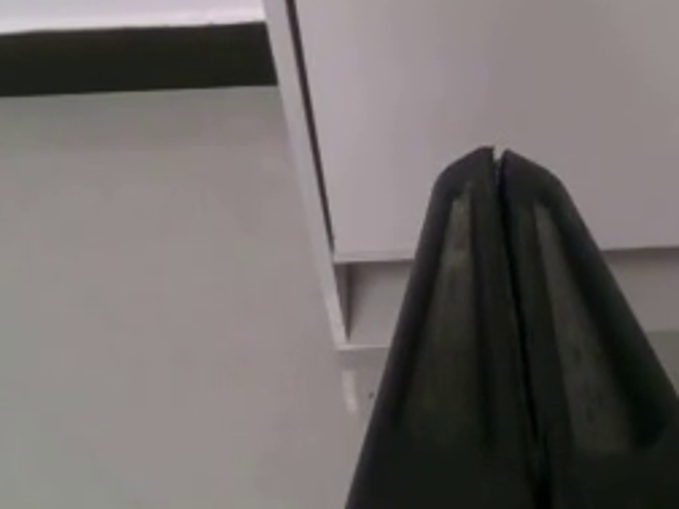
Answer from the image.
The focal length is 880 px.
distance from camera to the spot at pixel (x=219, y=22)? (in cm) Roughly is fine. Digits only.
65
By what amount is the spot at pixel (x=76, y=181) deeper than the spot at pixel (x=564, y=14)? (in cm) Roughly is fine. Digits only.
34
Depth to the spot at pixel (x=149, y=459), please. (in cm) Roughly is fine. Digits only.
57
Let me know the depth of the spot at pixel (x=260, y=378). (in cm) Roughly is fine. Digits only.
59
